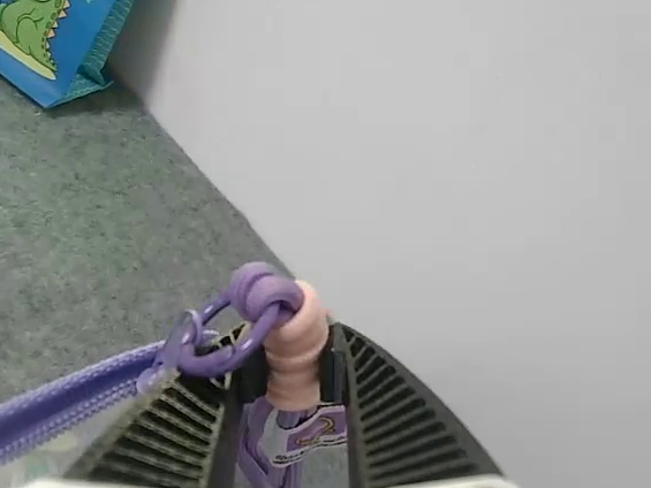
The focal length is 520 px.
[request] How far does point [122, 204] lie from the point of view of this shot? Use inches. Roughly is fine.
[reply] 19 inches from the camera.
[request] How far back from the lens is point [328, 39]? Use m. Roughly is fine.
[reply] 0.45 metres, roughly.
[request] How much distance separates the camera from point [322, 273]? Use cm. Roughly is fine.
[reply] Around 52 centimetres.
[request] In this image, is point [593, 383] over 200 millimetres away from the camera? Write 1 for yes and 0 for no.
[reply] 1
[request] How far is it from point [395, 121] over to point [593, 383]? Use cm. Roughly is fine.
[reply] About 27 centimetres apart.
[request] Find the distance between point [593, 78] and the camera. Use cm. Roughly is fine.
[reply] Estimated at 36 centimetres.
